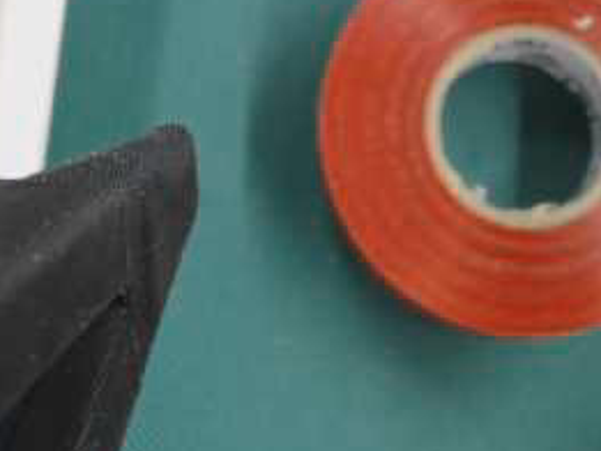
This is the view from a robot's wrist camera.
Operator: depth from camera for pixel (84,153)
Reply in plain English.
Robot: Looks like 27 centimetres.
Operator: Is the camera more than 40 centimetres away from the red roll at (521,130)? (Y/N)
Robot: N
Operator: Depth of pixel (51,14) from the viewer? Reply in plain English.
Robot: Its depth is about 23 centimetres.
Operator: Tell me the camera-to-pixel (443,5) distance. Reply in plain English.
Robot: Close to 26 centimetres.
